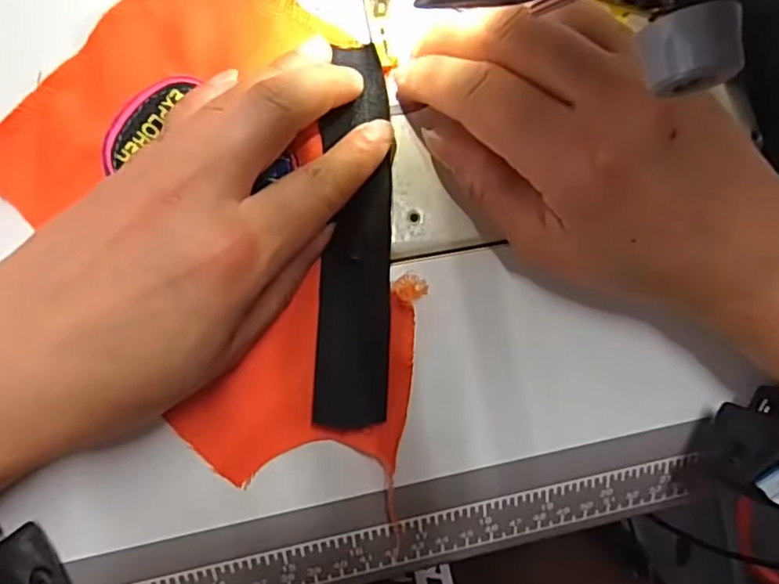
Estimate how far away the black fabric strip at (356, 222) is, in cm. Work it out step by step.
Opposite edges: (359, 48), (349, 429)
Actual size: about 14.0 cm
Size in the image = sqrt((359 - 349)^2 + (429 - 48)^2) = 381 px
Focal length: about 630 px
Distance = focal length * actual size / size in the image = 630 * 14.0 / 381 = 23.1 cm
